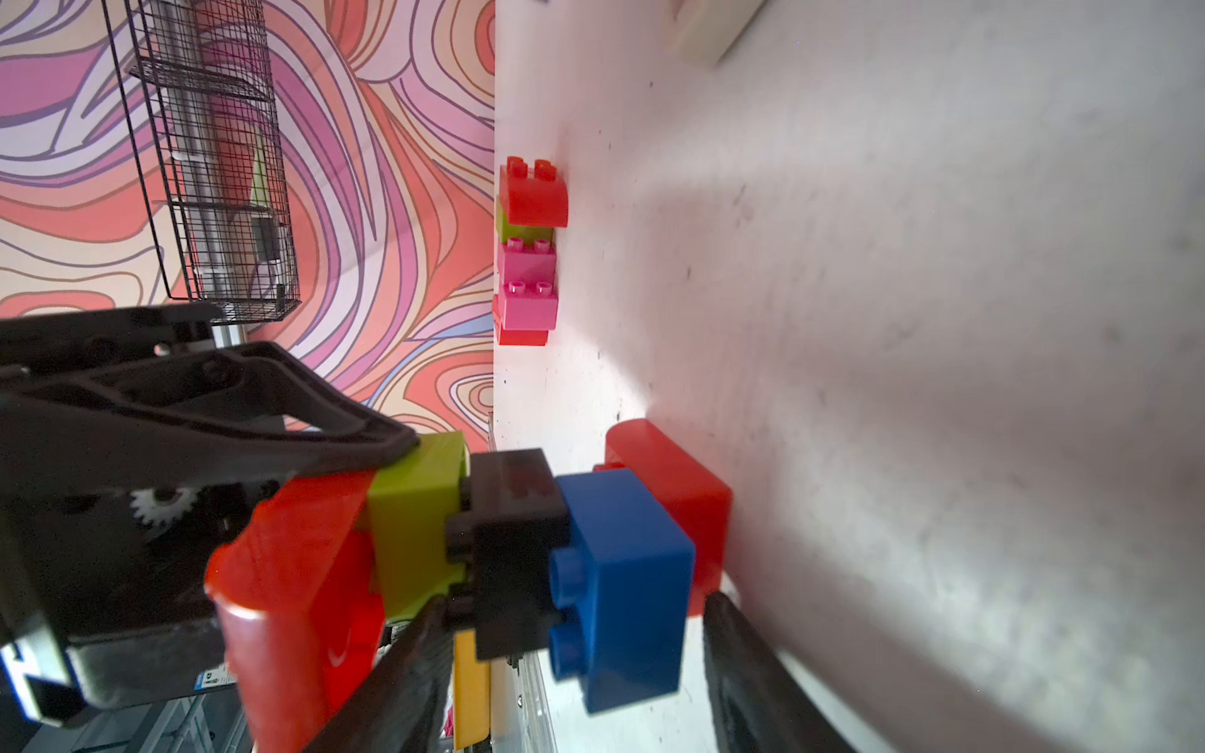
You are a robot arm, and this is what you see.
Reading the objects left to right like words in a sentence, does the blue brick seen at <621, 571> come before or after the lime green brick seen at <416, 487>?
After.
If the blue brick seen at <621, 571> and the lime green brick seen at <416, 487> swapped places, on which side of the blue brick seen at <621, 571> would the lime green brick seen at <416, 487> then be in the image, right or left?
Right.
